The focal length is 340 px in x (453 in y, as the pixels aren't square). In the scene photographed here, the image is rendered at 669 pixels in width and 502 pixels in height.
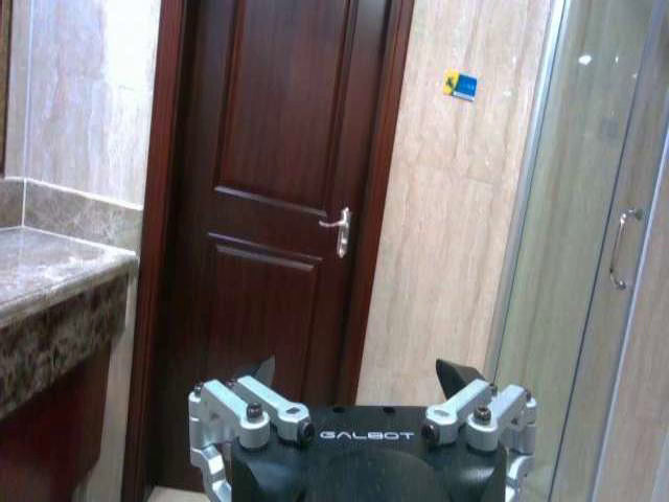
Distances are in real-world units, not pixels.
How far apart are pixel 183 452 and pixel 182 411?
11.7 centimetres

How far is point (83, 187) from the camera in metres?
1.08

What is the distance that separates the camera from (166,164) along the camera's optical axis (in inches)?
42.78

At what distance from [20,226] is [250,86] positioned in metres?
0.79

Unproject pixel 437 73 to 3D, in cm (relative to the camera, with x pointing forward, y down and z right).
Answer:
(118.4, -47.7, 34.4)

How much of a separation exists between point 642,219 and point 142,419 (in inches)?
60.09

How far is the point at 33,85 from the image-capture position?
103.6 cm

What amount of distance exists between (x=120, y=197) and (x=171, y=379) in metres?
0.52

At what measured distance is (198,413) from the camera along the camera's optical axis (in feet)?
0.49

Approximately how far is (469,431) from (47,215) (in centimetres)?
134.9

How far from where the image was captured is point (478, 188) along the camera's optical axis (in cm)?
123.2

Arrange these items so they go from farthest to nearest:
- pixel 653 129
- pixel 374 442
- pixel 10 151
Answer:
pixel 10 151
pixel 653 129
pixel 374 442

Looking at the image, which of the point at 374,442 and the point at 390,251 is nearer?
the point at 374,442

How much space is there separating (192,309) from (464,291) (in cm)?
100.1

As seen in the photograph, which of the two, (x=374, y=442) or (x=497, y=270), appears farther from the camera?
(x=497, y=270)

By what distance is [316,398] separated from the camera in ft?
4.26

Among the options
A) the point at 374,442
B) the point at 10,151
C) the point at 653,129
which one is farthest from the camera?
the point at 10,151

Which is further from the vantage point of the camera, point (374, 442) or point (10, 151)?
point (10, 151)

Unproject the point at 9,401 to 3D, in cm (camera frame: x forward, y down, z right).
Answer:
(67.7, 22.0, -66.1)

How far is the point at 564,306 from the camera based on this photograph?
39.13 inches

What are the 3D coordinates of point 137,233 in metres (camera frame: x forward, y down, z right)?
(1.092, -0.052, -0.655)

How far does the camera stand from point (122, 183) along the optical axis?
1.09m

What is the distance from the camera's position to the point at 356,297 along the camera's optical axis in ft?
3.88
